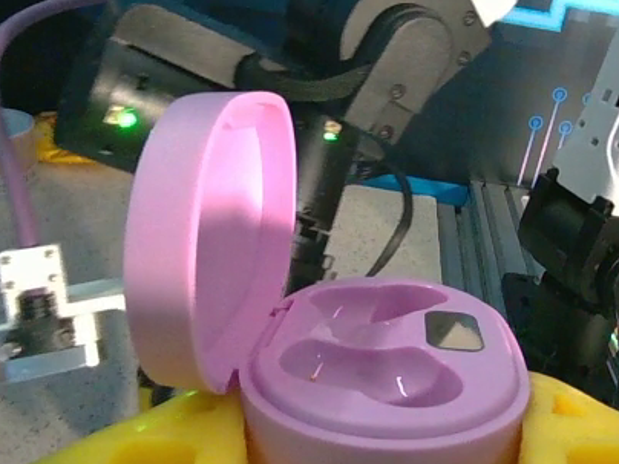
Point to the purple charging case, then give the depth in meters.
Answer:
(383, 374), 0.084 meters

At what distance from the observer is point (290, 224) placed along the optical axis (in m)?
0.11

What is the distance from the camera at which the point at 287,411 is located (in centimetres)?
7.6

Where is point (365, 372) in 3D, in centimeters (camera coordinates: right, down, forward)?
(0.8, 2.0, 8.5)

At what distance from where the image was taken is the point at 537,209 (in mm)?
405

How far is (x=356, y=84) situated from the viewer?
0.759 ft

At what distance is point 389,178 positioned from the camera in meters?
0.72

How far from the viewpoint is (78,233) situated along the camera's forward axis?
554mm

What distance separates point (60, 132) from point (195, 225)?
0.604 ft

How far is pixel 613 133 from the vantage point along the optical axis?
348 millimetres

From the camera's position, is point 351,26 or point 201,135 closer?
point 201,135

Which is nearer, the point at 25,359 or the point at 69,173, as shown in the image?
the point at 25,359

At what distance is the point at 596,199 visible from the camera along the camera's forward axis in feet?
1.19

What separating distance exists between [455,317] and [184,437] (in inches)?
1.73

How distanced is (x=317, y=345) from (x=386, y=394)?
0.48 inches

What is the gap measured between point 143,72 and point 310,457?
0.18 meters

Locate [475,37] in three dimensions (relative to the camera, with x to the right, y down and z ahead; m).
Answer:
(0.071, -0.084, 0.246)

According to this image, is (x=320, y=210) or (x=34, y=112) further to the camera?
(x=34, y=112)
